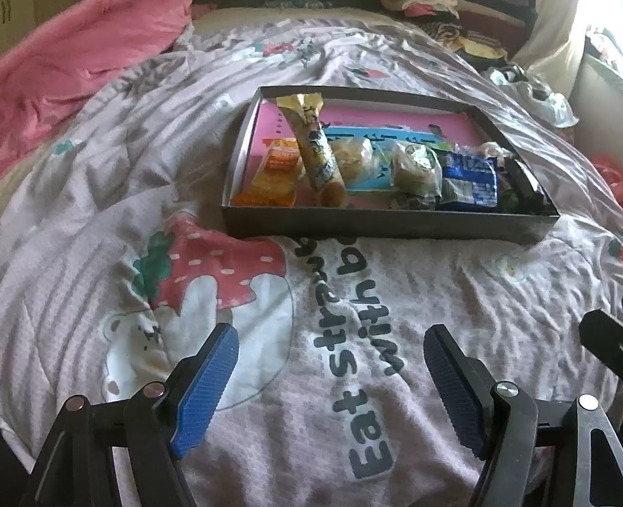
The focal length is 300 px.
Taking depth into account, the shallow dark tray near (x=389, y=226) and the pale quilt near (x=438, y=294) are 0.062 metres apart.
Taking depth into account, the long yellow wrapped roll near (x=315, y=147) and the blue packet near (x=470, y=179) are 0.133 metres apart.
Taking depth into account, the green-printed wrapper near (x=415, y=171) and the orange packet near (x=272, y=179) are 0.108 metres apart.
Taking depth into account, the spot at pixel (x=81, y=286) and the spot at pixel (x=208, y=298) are 0.112 metres apart.
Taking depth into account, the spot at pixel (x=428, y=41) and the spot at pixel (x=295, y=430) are 0.973 metres apart.
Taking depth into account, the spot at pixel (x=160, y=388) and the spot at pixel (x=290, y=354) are 0.108 metres apart.
